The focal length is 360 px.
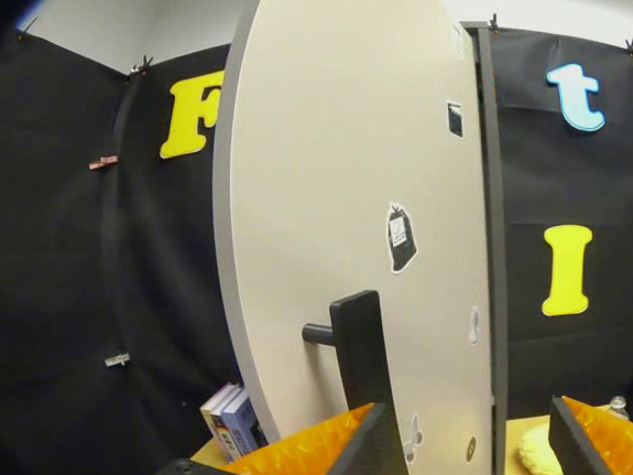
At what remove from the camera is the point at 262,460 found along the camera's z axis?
9.9cm

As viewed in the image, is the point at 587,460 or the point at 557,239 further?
the point at 557,239

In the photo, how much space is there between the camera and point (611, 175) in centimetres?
81.7

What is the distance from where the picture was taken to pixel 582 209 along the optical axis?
0.858 m

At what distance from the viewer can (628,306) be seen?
78.9 cm

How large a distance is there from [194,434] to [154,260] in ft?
2.249

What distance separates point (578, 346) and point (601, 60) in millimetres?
1145

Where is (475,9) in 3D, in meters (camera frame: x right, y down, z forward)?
(0.441, -0.949, 0.956)

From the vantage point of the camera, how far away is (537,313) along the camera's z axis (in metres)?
0.910

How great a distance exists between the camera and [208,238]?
3.568 ft

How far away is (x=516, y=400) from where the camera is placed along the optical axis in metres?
0.941

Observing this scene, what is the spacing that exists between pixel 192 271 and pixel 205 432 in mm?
645

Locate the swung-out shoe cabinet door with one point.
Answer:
[351,223]

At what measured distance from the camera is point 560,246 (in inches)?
34.57

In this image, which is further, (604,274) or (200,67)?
(200,67)

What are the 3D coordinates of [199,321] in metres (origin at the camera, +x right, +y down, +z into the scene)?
(-0.392, 0.282, 1.090)

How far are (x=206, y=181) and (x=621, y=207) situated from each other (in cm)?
129.5
